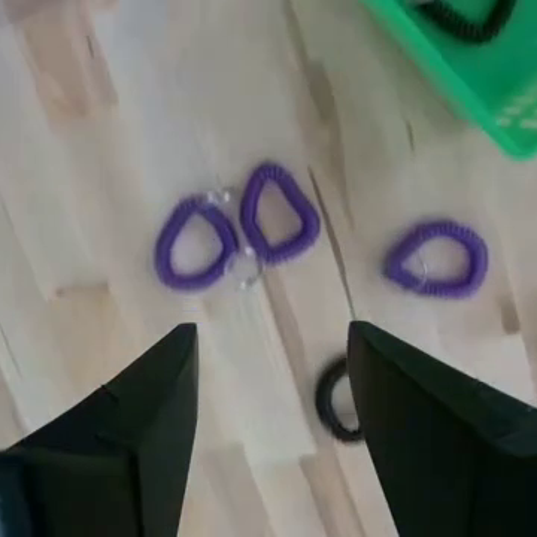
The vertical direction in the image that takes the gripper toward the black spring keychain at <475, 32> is up.
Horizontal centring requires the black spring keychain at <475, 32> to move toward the left.
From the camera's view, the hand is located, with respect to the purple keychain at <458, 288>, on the left.
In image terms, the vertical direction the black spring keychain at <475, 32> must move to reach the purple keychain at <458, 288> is down.
